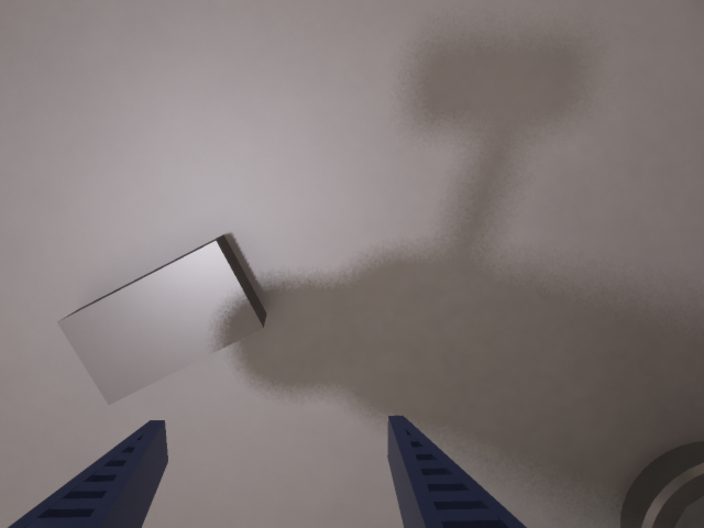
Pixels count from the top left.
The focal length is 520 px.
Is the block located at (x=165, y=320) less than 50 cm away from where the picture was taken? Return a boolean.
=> True
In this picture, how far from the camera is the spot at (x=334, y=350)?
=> 27.4 cm
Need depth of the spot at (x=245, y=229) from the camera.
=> 25.9 cm
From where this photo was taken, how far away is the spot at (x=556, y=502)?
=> 30.2 cm
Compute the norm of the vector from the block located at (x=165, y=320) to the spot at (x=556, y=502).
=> 23.6 cm
